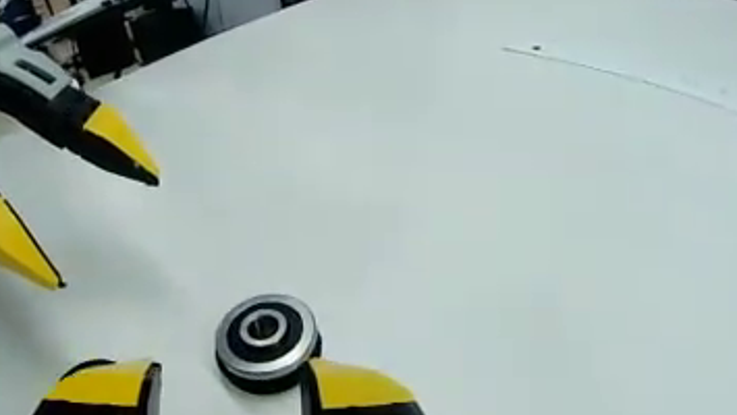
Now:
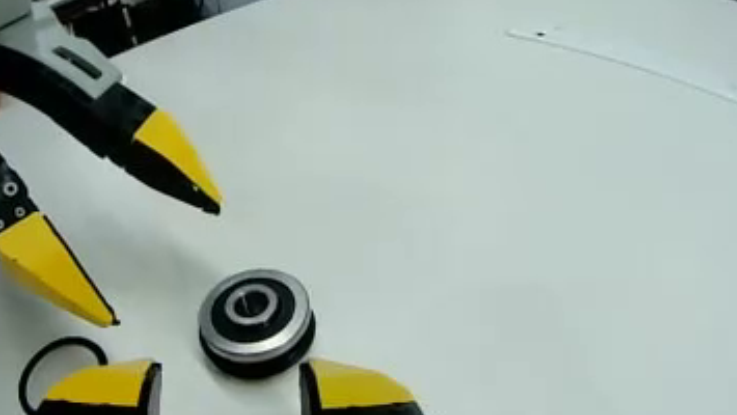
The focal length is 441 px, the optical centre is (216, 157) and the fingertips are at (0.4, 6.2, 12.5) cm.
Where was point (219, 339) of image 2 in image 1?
[234, 359]
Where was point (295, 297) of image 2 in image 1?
[303, 320]
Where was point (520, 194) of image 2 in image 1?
[510, 212]
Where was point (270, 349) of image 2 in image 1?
[281, 368]
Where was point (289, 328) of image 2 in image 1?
[298, 348]
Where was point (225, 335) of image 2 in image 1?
[240, 355]
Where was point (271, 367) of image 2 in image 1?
[282, 383]
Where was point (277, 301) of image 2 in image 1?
[286, 324]
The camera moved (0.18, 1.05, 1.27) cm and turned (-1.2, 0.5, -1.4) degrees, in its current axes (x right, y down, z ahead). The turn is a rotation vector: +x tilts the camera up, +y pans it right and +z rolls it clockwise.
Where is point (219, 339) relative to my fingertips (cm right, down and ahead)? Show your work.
Same point in image 1: (234, 359)
Lens distortion: too large to triangulate
Depth by eye ≈ 14.4 cm
Right of the camera ≈ 0.1 cm
Down from the camera ≈ 6.3 cm
From the fingertips = (right, down, depth) - fingertips = (0.1, 6.3, 14.4) - (0.4, 6.2, 12.5) = (-0.3, 0.1, 1.9) cm
Between the fingers? no
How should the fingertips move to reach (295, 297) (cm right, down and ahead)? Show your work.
Same point in image 1: (303, 320)
Lens distortion: too large to triangulate
Depth by eye ≈ 15.1 cm
Right of the camera ≈ 2.9 cm
Down from the camera ≈ 5.0 cm
From the fingertips = (right, down, depth) - fingertips = (2.9, 5.0, 15.1) - (0.4, 6.2, 12.5) = (2.5, -1.2, 2.6) cm
Between the fingers? no
